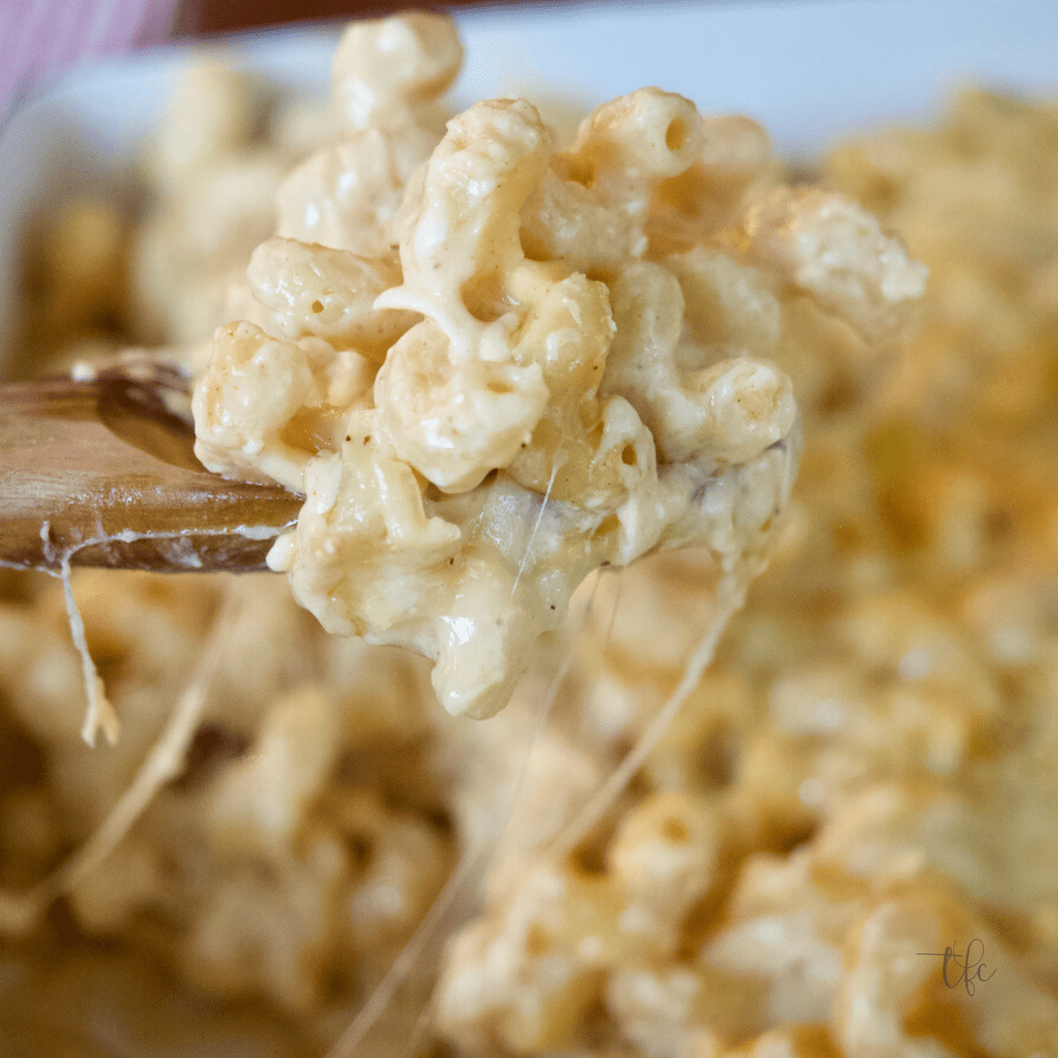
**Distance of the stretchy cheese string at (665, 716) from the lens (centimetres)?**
Around 21.9 centimetres.

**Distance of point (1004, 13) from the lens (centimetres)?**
Around 28.1 centimetres.

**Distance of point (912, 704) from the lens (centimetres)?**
Around 21.7 centimetres.

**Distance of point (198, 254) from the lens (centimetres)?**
Around 26.4 centimetres.

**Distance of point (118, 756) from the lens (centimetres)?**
Around 22.5 centimetres.

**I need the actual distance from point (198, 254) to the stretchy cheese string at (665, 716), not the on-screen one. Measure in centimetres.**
Around 10.8 centimetres.

